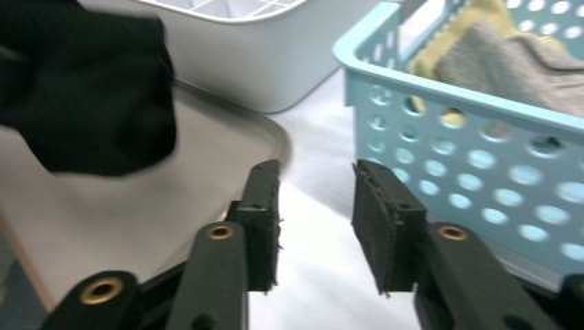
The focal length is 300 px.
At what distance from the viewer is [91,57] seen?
120 mm

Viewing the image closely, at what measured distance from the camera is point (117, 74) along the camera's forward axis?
4.87 inches

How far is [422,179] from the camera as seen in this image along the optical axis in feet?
0.483

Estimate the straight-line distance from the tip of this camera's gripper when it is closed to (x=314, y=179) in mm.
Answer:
78

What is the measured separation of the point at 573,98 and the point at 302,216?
0.168 m

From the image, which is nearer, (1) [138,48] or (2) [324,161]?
(1) [138,48]

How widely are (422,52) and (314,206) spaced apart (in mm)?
120

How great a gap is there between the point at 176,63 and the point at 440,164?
0.747 ft

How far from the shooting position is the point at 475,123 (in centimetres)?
10.9

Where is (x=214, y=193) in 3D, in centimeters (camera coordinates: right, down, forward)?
(-4.9, 1.8, 19.1)

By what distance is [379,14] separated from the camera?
151 millimetres

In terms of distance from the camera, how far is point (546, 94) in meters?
0.152

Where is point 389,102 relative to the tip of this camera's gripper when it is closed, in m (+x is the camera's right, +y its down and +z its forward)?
(0.033, -0.033, 0.016)

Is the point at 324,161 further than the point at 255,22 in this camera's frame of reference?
Yes

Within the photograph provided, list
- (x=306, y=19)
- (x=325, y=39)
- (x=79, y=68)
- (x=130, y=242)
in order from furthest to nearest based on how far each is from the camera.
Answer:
(x=325, y=39)
(x=306, y=19)
(x=130, y=242)
(x=79, y=68)

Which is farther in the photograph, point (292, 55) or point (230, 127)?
point (230, 127)

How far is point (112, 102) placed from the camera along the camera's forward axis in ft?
0.404

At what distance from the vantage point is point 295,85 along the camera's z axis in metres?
0.227

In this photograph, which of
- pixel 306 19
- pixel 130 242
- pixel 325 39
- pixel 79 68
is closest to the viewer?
pixel 79 68

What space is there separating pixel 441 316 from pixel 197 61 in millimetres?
232

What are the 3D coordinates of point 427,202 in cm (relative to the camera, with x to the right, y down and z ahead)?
(7.2, 2.0, 15.7)

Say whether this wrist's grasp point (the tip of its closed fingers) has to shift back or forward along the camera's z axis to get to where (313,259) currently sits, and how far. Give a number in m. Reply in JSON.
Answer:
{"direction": "forward", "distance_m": 0.043}

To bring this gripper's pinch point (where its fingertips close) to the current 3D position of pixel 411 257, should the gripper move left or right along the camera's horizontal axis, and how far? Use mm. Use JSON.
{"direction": "right", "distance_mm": 21}

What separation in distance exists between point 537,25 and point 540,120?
0.678ft

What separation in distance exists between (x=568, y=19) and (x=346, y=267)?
9.72 inches

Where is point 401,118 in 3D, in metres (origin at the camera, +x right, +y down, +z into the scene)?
(0.048, -0.020, 0.129)

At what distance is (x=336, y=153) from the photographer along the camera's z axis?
0.665ft
